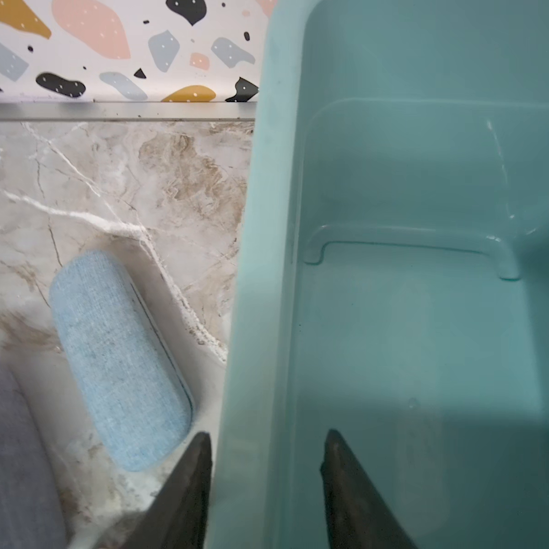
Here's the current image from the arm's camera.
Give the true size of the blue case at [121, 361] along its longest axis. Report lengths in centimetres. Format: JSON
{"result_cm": 15.4}
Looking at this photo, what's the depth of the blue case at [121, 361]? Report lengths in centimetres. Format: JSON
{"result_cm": 21.3}
